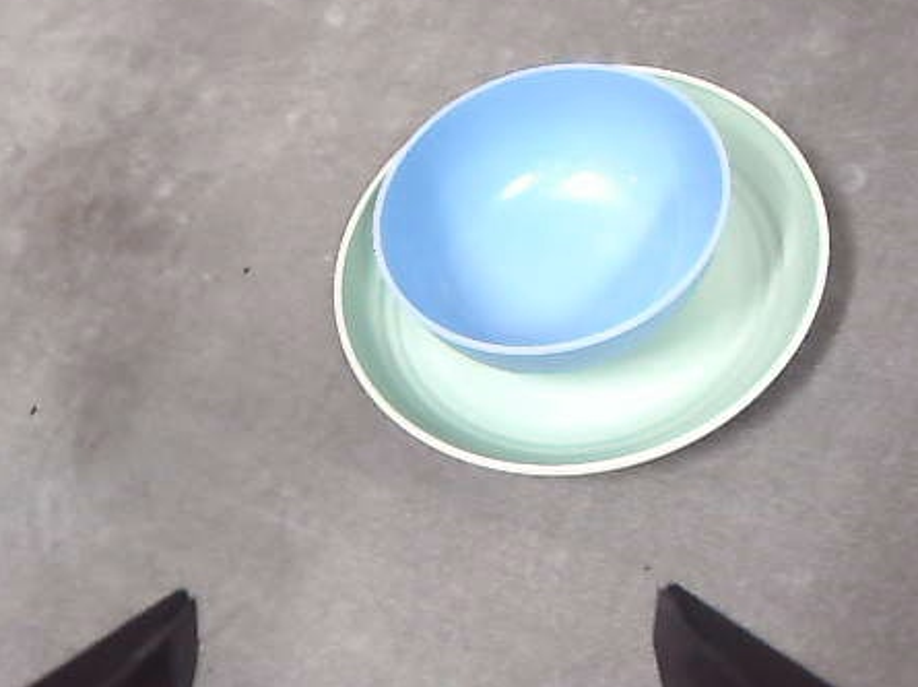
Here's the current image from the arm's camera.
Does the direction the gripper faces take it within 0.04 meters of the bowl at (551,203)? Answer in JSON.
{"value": false}
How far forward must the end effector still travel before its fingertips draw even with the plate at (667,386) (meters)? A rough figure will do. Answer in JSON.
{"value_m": 0.24}
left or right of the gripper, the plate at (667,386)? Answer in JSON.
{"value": "right"}
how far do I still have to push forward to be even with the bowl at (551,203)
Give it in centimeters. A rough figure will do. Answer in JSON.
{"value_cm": 33}
